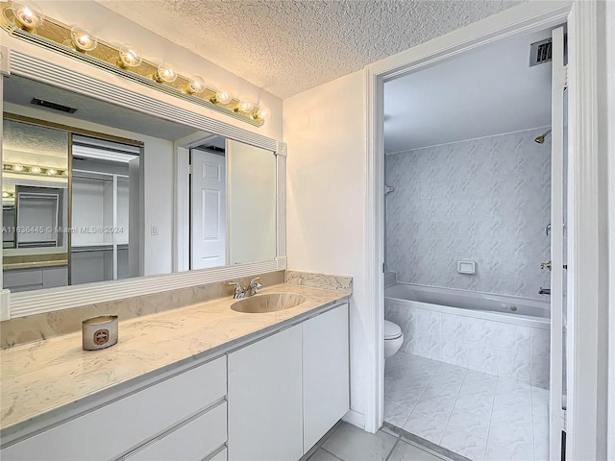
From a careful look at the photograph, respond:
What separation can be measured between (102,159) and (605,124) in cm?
216

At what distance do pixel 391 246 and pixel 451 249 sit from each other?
2.58 ft

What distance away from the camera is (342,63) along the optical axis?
1.67 metres

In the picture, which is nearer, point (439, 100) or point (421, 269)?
point (439, 100)

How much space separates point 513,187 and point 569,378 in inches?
99.6

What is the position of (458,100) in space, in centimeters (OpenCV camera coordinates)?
(129, -111, 230)

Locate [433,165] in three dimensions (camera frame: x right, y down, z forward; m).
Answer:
(1.68, -0.86, 3.60)

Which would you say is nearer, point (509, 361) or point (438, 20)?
point (438, 20)

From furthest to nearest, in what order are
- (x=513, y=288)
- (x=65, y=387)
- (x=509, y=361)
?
(x=513, y=288) → (x=509, y=361) → (x=65, y=387)

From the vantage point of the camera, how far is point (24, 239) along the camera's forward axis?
3.39 feet

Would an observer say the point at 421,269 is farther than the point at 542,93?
Yes

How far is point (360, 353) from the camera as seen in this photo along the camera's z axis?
68.9 inches

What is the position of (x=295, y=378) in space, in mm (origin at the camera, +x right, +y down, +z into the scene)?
(-60, 746, 1361)

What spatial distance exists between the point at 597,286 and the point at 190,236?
6.36 ft

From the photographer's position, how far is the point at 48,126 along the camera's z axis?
1.11 meters

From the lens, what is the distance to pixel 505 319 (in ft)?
7.91

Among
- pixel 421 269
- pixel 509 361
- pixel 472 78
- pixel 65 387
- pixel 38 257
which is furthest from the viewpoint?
pixel 421 269

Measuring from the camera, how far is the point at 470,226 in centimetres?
337

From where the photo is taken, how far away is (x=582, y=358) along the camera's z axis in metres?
1.12

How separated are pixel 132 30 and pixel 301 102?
107 centimetres

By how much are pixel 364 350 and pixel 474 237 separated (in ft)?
8.02

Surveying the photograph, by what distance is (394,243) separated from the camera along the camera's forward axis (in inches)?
156

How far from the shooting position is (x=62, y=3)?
1.11 meters
